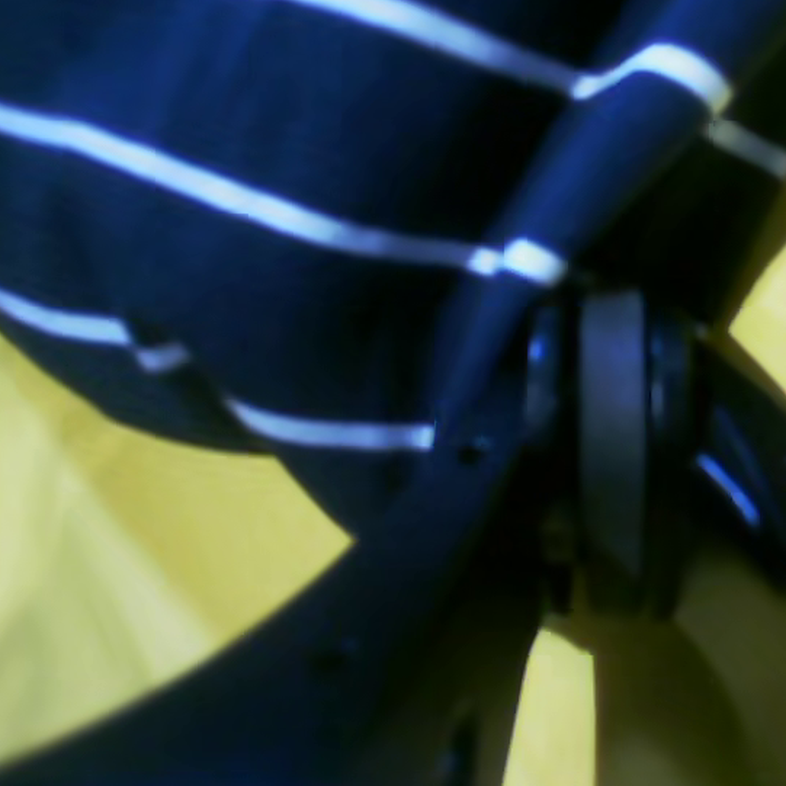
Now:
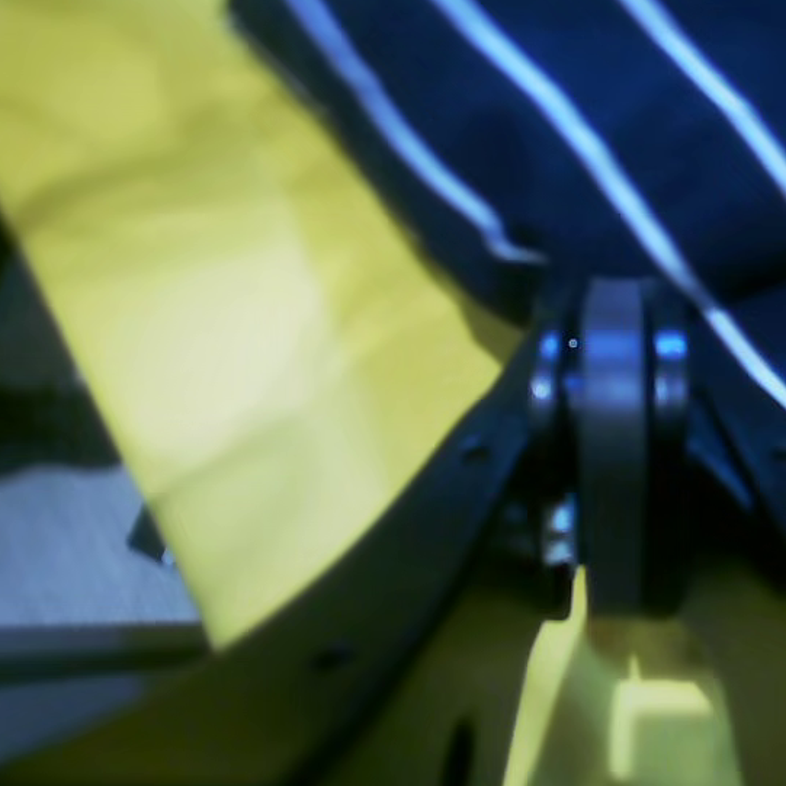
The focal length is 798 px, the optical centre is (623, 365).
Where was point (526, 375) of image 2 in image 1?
on the gripper
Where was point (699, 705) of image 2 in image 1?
hidden
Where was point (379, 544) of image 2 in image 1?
on the gripper
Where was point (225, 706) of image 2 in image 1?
on the gripper
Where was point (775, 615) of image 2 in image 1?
on the gripper
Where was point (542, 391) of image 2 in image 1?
on the gripper
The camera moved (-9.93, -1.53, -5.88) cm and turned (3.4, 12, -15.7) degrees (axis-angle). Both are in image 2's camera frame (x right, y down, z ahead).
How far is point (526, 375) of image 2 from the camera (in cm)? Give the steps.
Match in image 1: it moves with the camera, so can't triangulate
Depth by eye ≈ 9.7 cm
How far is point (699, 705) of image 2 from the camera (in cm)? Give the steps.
Match in image 1: hidden, so can't triangulate
Depth by eye ≈ 17.2 cm
